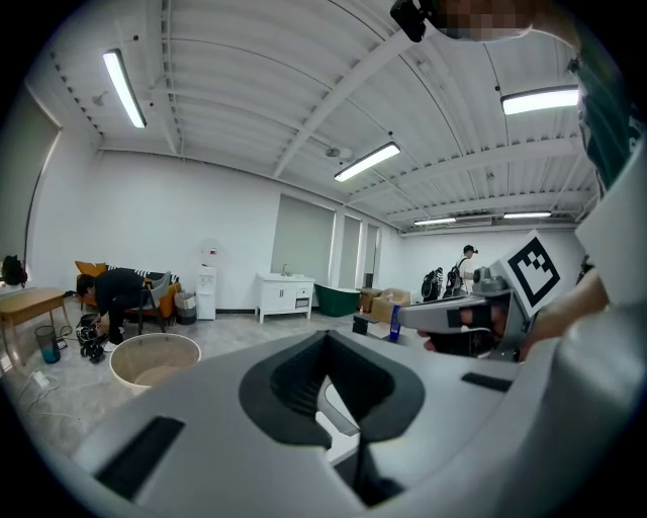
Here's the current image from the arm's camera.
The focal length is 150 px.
Q1. Report the depth value at the spot at x=254, y=212. [meters]
A1. 2.56 meters

Q2. Report the depth value at the spot at x=187, y=247. [meters]
A2. 1.93 meters

Q3. Report the depth value at the spot at x=281, y=332. [meters]
A3. 2.06 meters

